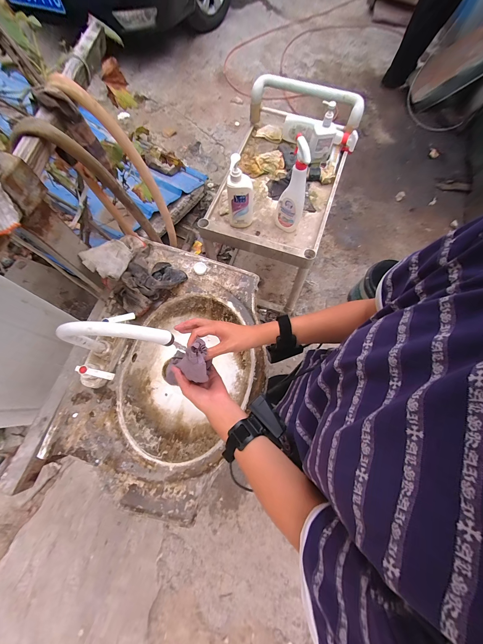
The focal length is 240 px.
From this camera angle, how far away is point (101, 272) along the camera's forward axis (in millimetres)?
532

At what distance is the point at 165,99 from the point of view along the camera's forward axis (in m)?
1.84

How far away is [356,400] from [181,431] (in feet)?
1.61

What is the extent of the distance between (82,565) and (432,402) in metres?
1.49

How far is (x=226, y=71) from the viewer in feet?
6.38

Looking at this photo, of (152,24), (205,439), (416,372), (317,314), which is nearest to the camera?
(416,372)

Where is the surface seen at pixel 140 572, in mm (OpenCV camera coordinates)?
(-444, 1099, 1066)

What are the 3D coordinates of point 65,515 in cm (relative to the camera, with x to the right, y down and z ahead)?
(-77.2, 85.1, 106.9)

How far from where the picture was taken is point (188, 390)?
44.3cm

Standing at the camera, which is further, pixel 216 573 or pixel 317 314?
pixel 216 573

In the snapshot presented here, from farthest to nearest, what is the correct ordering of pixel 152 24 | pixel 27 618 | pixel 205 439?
pixel 152 24, pixel 27 618, pixel 205 439

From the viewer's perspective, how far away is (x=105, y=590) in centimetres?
100.1

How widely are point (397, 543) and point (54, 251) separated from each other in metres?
0.62

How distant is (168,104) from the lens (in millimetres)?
1839

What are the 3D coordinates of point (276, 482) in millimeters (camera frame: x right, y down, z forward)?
(49, 222, 336)

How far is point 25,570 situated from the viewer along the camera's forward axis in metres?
1.03

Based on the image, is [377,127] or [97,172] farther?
[377,127]

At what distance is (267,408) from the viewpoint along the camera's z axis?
1.339ft

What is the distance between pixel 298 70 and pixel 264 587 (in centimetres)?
328.8

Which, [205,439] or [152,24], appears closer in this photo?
[205,439]

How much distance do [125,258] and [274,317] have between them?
953mm

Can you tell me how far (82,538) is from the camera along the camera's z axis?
103.7cm

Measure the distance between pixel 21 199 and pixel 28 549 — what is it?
148.9cm
